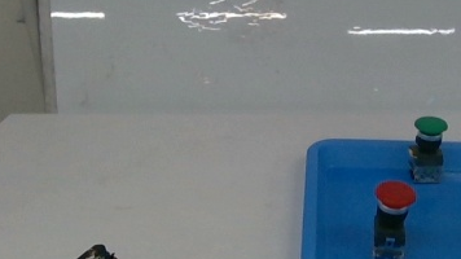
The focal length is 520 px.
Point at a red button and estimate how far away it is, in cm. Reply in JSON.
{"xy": [395, 194], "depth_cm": 48.1}
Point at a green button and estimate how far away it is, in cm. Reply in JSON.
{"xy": [429, 124], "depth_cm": 60.0}
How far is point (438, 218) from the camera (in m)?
0.57
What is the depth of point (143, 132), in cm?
76.0
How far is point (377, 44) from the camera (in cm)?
81.4
